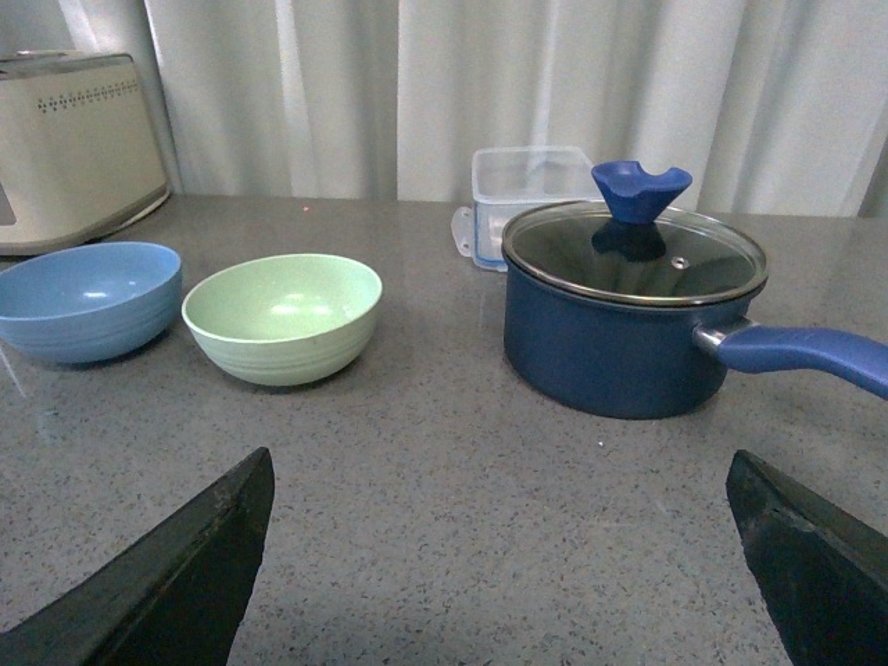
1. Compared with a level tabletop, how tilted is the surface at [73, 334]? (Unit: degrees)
77
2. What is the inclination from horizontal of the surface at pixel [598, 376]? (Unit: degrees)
85
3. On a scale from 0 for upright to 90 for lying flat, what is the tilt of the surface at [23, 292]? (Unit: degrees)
26
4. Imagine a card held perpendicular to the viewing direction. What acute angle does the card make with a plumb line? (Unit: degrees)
30
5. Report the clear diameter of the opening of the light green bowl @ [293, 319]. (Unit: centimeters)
12.3
